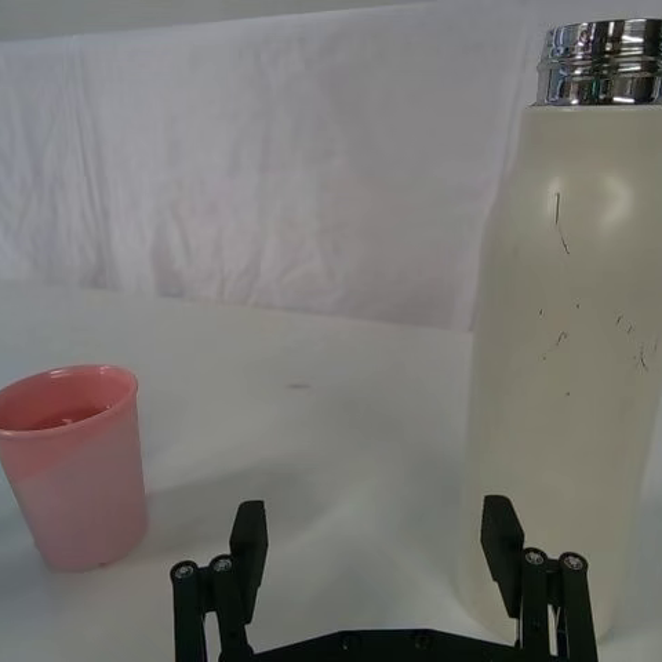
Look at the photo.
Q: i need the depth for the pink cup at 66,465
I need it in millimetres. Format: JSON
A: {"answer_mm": 233}
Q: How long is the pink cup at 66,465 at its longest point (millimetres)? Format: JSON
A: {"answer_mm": 101}
